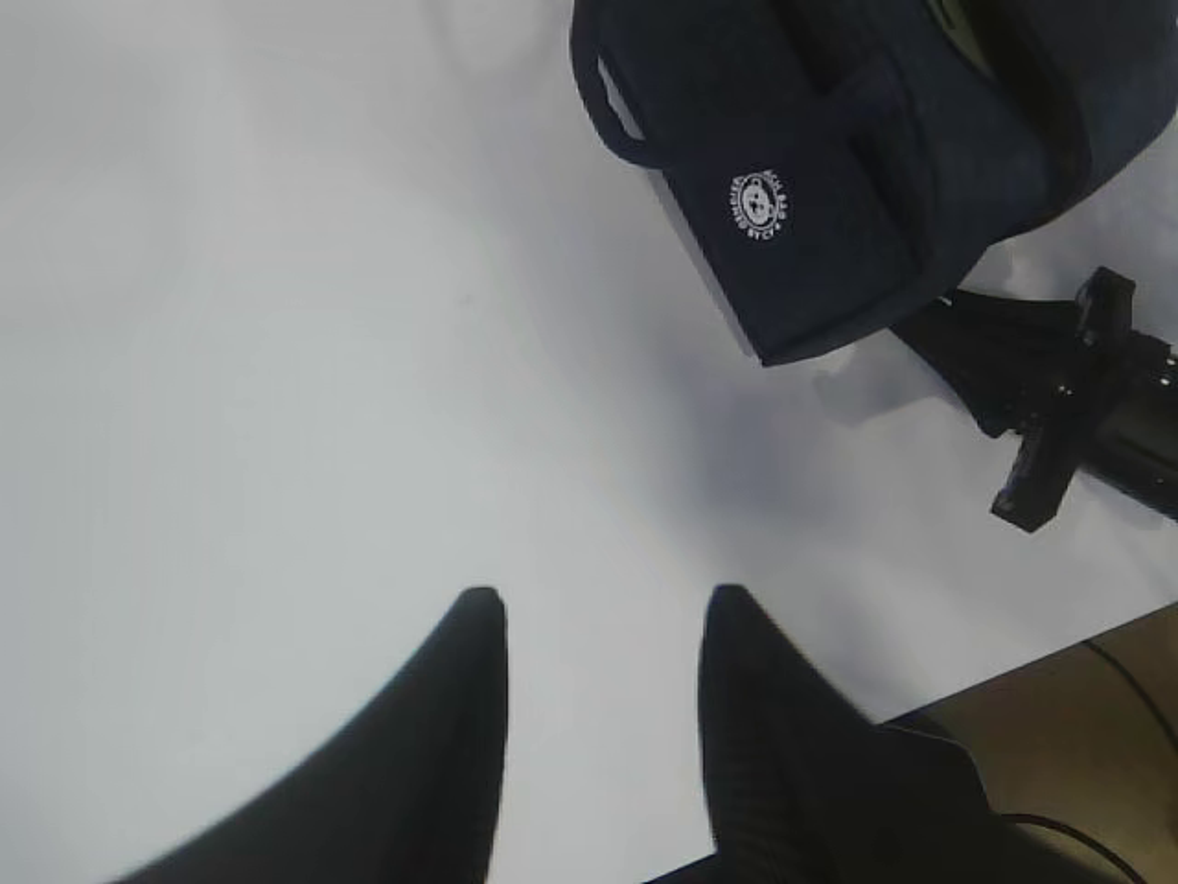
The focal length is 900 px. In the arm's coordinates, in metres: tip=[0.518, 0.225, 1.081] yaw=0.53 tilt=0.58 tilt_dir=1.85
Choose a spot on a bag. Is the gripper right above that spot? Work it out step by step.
Bag: at (867, 168)
Going straight down, the gripper lands at: (487, 609)
Gap right in the picture ≈ 0.136 m
Gap up in the picture ≈ 0.173 m
Picture right, in the arm's axes = (cos(yaw), sin(yaw)) = (cos(0.53), sin(0.53)) = (0.863, 0.506)
Picture up, in the arm's axes = (-sin(yaw), cos(yaw)) = (-0.506, 0.863)
Move = gap right × picture right + gap up × picture up = 0.136 × (0.863, 0.506) + 0.173 × (-0.506, 0.863) = (0.030, 0.218) m
Target = tip + move = (0.518, 0.225) + (0.030, 0.218) = (0.548, 0.443) m
Distance to move = √(0.030² + 0.218²) = 0.220 m
Lined up (within 0.02 m)? 0.220 ≥ 0.02, so no
